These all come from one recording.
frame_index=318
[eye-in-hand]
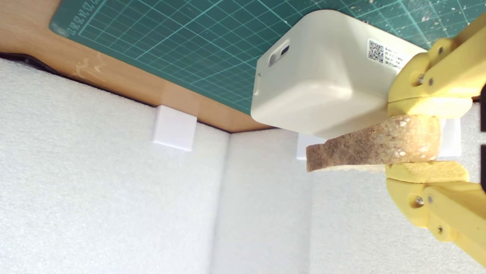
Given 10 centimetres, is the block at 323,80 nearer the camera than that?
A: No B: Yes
A

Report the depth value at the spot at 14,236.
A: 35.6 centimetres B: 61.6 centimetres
A

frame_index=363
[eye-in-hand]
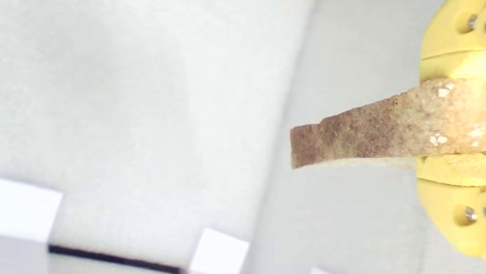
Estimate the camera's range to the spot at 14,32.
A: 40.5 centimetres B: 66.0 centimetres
A

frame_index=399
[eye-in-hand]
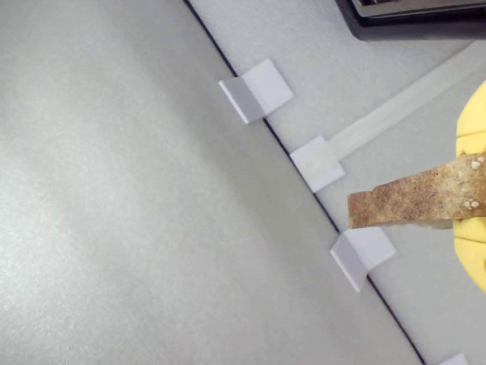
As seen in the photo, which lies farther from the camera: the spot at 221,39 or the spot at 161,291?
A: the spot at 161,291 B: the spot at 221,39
B

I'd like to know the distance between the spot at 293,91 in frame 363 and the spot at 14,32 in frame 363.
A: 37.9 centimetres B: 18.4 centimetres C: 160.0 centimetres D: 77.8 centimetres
A

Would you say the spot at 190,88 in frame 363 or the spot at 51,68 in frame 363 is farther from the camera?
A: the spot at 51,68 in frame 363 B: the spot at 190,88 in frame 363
B

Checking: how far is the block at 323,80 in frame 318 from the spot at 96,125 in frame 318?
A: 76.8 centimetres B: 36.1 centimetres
B

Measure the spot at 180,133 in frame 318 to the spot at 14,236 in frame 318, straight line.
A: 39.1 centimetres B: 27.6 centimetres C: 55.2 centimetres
B

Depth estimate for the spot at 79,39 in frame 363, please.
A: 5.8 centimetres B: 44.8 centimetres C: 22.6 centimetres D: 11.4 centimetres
B

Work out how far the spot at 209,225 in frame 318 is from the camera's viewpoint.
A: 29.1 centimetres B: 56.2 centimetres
B

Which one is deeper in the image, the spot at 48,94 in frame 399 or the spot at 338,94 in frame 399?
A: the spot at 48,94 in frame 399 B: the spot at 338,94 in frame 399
B

